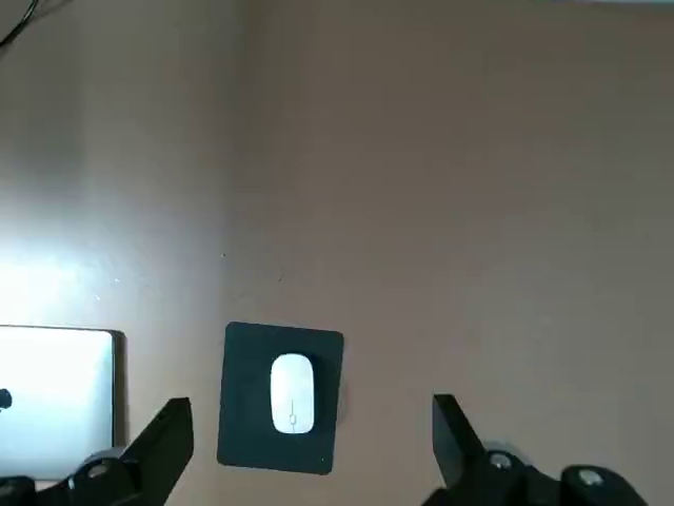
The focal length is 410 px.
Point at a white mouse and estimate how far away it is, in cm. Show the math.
Pixel: (291, 368)
Opposite edges: (292, 353), (292, 433)
Size in pixels = 433 − 353 = 80 px
True size ≈ 10.8 cm
Depth = focal length × true size ÷ size in pixels = 410 × 10.8 ÷ 80 = 55.4 cm
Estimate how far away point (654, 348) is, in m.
0.56
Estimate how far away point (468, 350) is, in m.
0.56
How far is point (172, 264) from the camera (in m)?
0.56
